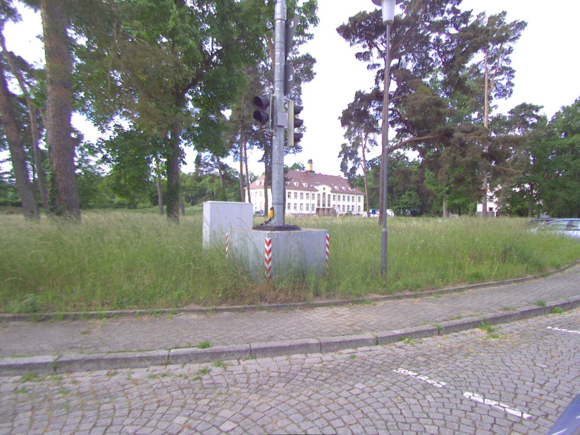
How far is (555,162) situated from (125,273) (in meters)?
83.5

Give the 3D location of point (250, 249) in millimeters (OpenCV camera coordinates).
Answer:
(-664, 520, 6076)

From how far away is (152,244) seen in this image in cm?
635

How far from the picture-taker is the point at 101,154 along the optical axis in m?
15.9

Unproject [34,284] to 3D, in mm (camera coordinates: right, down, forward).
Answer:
(-3720, 942, 5393)

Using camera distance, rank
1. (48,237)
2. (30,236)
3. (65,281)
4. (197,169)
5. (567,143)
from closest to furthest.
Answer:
(65,281) < (30,236) < (48,237) < (197,169) < (567,143)

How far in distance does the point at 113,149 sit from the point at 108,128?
2.64 metres

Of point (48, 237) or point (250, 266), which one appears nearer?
point (250, 266)

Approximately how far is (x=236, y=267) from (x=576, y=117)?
289 ft

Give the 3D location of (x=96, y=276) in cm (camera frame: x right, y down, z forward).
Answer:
(-301, 89, 573)

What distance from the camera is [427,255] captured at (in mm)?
8268

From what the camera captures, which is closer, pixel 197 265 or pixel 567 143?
pixel 197 265

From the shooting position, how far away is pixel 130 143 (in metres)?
16.2

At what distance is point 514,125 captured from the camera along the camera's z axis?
56.0m

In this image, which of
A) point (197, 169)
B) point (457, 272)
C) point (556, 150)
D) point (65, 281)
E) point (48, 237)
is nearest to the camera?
point (65, 281)

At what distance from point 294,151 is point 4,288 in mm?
55029

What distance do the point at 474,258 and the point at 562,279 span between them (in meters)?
2.01

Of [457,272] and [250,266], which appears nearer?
[250,266]

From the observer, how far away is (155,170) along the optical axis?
65.1ft

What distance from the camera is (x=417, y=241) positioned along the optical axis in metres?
8.71

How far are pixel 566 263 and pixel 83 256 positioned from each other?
38.5ft

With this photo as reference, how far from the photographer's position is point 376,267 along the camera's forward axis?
22.0 feet

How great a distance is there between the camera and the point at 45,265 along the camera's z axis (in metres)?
5.71
